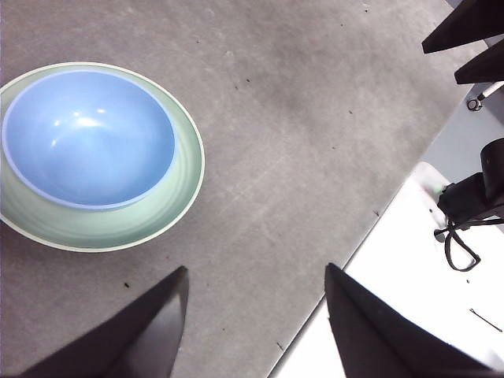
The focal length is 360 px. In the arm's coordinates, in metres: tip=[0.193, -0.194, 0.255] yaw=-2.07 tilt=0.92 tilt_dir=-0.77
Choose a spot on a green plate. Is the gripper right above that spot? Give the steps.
Green plate: pixel (53, 224)
Spot straight below the gripper: (170, 349)
Offset right in the image ≈ -0.113 m
Offset up in the image ≈ 0.094 m
Image right, in the arm's axes = (cos(yaw), sin(yaw)) = (cos(-2.07), sin(-2.07)) = (-0.479, -0.878)
Image up, in the arm's axes = (-sin(yaw), cos(yaw)) = (0.878, -0.479)
Move = offset right × image right + offset up × image up = -0.113 × (-0.479, -0.878) + 0.094 × (0.878, -0.479) = (0.137, 0.054) m
Goal = tip + move = (0.193, -0.194) + (0.137, 0.054) = (0.330, -0.140) m
Length of the move = √(0.137² + 0.054²) = 0.147 m
Lined up (within 0.02 m)? 0.147 ≥ 0.02, so no
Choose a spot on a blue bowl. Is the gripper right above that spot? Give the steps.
Blue bowl: pixel (88, 139)
Spot straight below the gripper: (170, 349)
Offset right in the image ≈ -0.104 m
Offset up in the image ≈ 0.187 m
Image right, in the arm's axes = (cos(yaw), sin(yaw)) = (cos(-2.07), sin(-2.07)) = (-0.479, -0.878)
Image up, in the arm's axes = (-sin(yaw), cos(yaw)) = (0.878, -0.479)
Move = offset right × image right + offset up × image up = -0.104 × (-0.479, -0.878) + 0.187 × (0.878, -0.479) = (0.214, 0.002) m
Goal = tip + move = (0.193, -0.194) + (0.214, 0.002) = (0.407, -0.192) m
Length of the move = √(0.214² + 0.002²) = 0.214 m
Lined up (within 0.02 m)? 0.214 ≥ 0.02, so no
